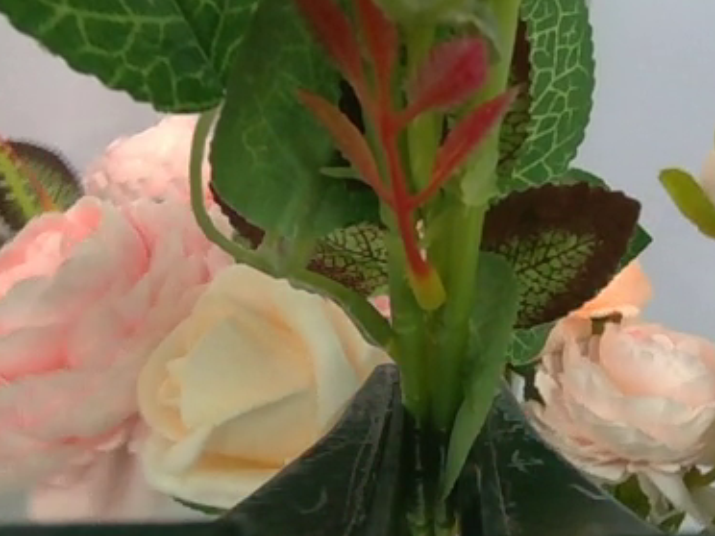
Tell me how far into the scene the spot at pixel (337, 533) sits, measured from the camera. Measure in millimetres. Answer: about 75 mm
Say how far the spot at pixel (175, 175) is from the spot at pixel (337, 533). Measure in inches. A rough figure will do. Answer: about 8 in
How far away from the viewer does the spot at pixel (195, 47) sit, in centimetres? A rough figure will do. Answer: about 9 cm
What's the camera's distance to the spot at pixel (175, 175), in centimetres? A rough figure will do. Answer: about 25 cm
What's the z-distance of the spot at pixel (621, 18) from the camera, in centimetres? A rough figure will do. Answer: about 60 cm
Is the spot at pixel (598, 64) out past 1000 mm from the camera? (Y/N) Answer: N
